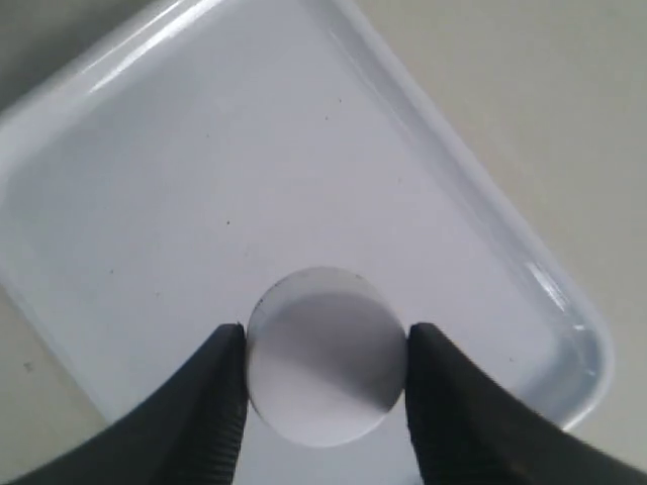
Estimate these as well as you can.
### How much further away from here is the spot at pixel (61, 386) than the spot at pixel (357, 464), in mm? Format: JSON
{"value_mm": 160}

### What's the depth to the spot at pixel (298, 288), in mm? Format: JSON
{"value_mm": 108}

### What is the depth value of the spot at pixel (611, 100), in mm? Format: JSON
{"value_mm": 244}

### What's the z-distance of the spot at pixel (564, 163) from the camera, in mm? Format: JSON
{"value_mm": 240}

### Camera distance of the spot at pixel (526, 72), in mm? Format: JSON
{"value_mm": 242}

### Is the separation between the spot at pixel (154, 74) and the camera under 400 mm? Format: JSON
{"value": true}

